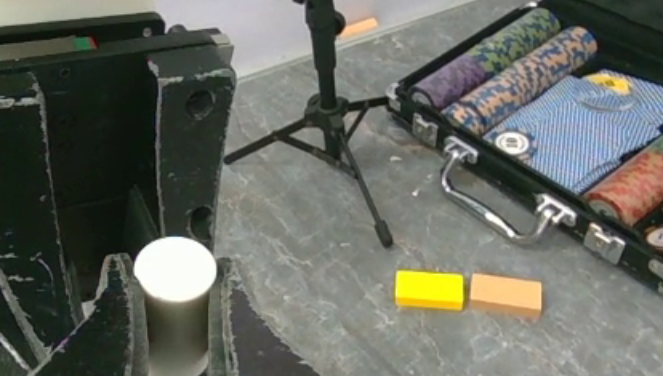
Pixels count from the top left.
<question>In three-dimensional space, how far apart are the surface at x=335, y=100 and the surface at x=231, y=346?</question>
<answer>roughly 52.8 cm</answer>
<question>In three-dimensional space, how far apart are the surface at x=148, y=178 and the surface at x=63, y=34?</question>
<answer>roughly 4.2 cm</answer>
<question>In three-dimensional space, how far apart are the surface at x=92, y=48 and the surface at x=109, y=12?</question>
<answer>roughly 1.4 cm</answer>
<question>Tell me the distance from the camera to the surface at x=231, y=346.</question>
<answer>roughly 9.3 cm</answer>
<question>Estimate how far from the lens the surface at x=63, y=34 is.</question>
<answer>roughly 16.0 cm</answer>
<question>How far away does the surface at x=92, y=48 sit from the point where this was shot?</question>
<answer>roughly 15.8 cm</answer>
